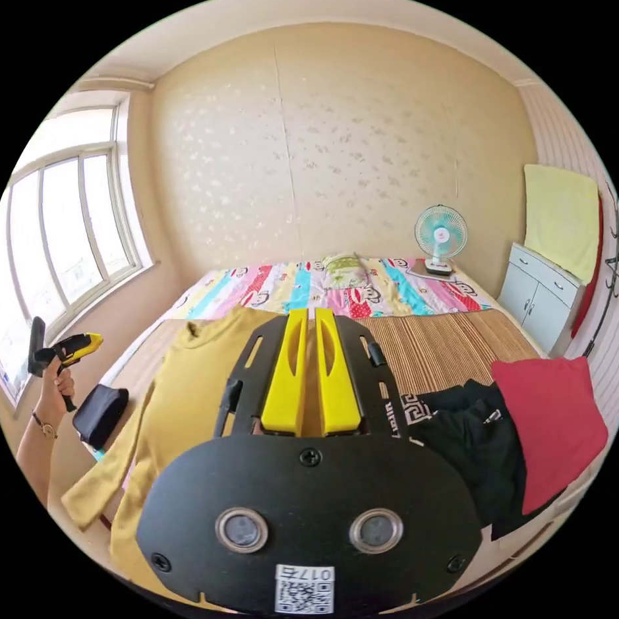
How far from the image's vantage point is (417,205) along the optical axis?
1437 mm

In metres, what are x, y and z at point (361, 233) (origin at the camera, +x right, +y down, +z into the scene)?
(0.511, -0.744, 1.684)

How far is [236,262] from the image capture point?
2.011 meters

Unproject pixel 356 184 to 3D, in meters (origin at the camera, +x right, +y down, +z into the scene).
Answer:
(0.429, -1.147, 1.436)

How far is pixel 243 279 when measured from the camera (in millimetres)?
1727

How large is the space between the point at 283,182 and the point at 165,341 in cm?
166.4

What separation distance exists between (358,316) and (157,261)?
228.1 centimetres

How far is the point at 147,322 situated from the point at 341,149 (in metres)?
2.587

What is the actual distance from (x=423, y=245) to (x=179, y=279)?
2.790 metres

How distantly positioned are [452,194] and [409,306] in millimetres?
1389

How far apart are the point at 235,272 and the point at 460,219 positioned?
86.44 inches

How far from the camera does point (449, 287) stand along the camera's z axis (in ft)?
3.896

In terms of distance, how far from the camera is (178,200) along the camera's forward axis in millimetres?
1613

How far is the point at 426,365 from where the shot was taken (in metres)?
0.700

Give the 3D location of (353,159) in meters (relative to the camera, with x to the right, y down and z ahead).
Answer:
(0.391, -1.342, 1.311)

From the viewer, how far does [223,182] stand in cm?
151.8

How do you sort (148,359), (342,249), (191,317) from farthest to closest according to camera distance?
(342,249), (191,317), (148,359)

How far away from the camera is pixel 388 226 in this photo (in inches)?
63.04

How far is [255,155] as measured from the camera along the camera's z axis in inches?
53.66

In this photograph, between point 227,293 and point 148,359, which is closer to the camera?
point 148,359

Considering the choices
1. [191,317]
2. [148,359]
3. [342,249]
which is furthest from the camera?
[342,249]

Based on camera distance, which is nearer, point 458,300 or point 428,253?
point 458,300

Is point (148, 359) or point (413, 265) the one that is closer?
point (148, 359)
